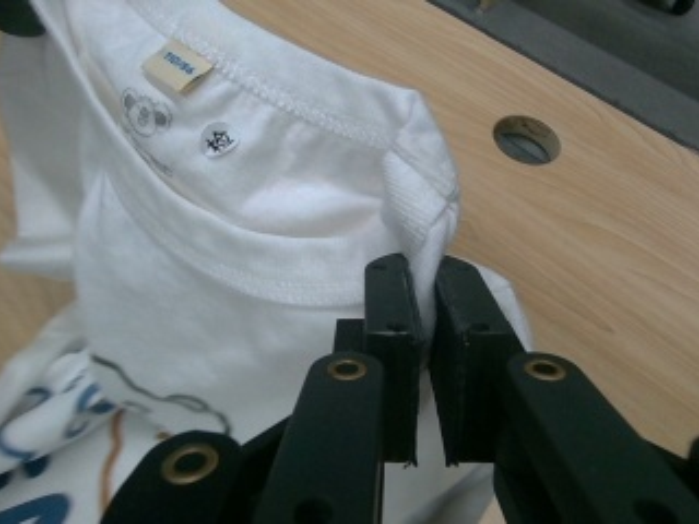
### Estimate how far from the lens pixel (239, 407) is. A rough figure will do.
14 centimeters

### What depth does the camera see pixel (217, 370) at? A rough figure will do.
14 centimeters

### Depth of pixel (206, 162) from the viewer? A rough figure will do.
13 centimeters

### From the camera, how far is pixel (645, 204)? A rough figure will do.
31 centimeters

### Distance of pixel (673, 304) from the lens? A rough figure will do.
27 centimeters

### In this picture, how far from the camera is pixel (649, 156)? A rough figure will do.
33 centimeters

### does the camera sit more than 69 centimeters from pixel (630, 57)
Yes

